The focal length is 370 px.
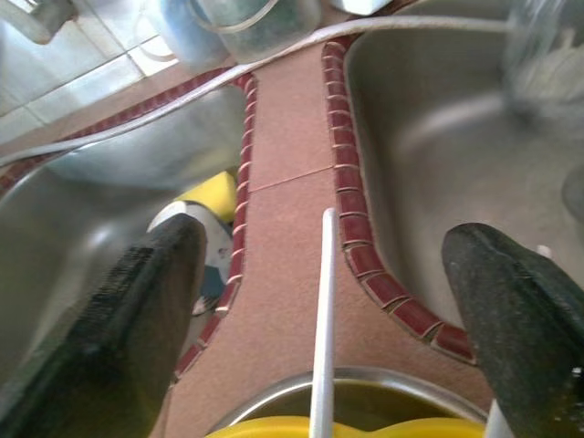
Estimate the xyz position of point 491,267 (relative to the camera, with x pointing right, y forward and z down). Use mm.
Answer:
(43, 78, 11)

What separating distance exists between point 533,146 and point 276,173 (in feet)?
0.904

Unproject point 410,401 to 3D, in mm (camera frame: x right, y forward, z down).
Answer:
(43, 132, 68)

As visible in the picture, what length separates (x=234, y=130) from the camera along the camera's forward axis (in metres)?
0.424

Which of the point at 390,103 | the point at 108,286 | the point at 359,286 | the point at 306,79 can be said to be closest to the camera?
the point at 108,286

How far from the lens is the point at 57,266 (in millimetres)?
528

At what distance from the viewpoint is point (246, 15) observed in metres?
0.307

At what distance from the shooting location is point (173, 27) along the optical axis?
36.8cm

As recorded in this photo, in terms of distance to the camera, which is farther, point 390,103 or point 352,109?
point 390,103

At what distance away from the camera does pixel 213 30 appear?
32.9cm

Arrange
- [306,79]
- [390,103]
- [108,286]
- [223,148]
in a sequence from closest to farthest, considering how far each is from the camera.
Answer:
1. [108,286]
2. [306,79]
3. [390,103]
4. [223,148]

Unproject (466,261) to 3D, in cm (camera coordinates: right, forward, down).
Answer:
(4.3, 8.9, 1.1)

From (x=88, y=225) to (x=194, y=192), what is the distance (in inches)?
7.33

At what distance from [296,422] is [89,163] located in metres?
0.477

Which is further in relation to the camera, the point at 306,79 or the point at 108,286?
the point at 306,79

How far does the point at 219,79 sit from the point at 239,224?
0.199 metres

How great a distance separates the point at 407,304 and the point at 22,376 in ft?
0.485

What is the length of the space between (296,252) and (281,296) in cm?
2.7

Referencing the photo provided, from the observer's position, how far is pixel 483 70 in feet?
1.218

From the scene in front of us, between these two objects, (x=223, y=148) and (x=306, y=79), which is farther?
(x=223, y=148)

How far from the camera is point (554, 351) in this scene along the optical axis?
0.062 metres

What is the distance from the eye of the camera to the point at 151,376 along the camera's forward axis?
0.068m

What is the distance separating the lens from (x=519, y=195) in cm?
34.7
